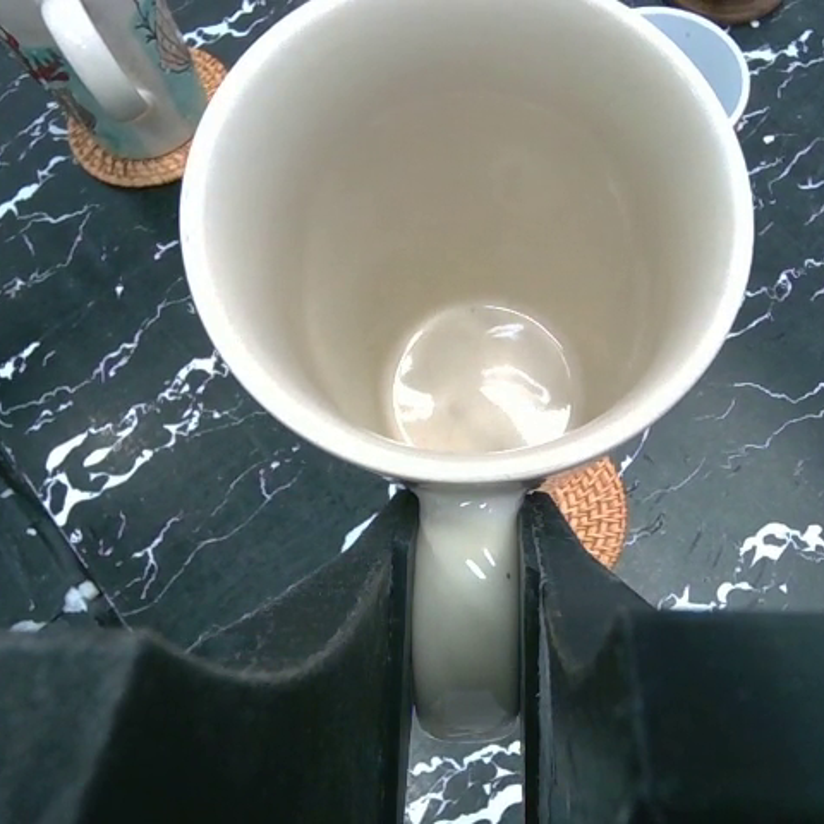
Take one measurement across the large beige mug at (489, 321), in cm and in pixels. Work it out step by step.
Actual size ≈ 8.1 cm
Edge pixels: (292, 429), (747, 181)
Size in pixels = √((747 − 292)² + (429 − 181)²) = 518 px
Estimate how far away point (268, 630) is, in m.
0.078
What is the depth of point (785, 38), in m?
0.468
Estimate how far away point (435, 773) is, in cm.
33.6
